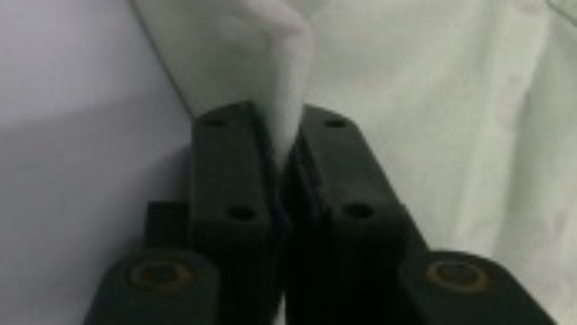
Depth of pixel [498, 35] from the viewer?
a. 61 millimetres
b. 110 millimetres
b. 110 millimetres
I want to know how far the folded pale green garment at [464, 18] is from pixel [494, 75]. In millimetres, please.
11 millimetres.
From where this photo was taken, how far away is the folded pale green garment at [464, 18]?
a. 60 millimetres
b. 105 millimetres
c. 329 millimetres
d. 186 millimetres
b. 105 millimetres
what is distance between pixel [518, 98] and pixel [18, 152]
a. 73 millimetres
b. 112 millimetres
a. 73 millimetres
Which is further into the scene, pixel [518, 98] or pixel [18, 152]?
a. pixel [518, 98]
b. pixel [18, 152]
a. pixel [518, 98]
